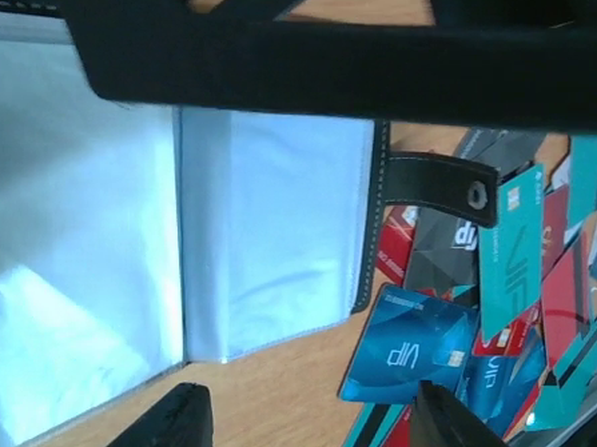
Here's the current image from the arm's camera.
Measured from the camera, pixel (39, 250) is 12.5 cm away.
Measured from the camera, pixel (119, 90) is 6.1 cm away.
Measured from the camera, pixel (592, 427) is 41.9 cm away.
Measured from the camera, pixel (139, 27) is 5.9 cm away.
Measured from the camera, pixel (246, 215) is 15.1 cm away.
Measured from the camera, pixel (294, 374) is 20.1 cm away.
